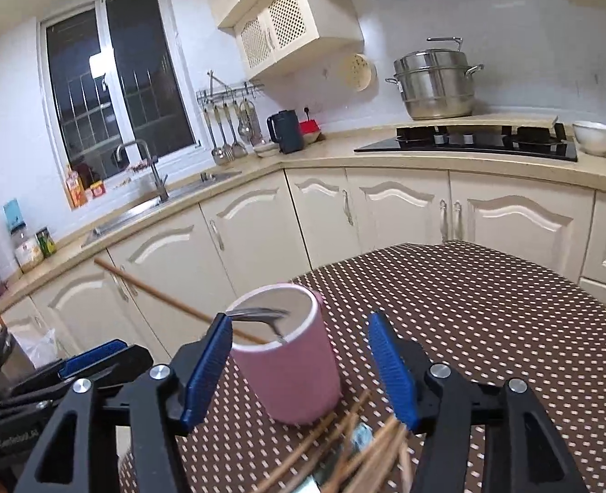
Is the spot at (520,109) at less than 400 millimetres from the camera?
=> No.
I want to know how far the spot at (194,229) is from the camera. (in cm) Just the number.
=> 103.0
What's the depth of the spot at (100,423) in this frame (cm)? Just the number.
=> 5.0
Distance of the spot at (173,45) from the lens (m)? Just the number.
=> 1.229
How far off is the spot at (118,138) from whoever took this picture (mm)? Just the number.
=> 1240
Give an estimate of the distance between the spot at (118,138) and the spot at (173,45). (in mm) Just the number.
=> 649
